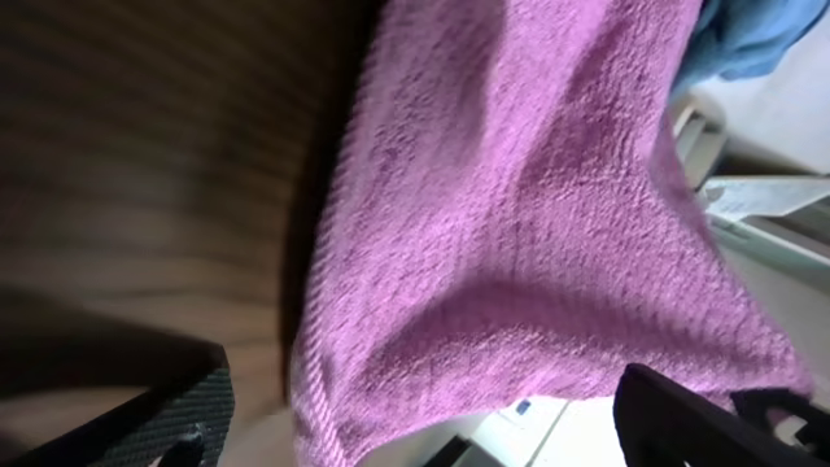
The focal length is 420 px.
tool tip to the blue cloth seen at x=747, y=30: 43.3 cm
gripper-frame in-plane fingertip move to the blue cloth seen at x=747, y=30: right by 27.9 cm, then up by 7.2 cm
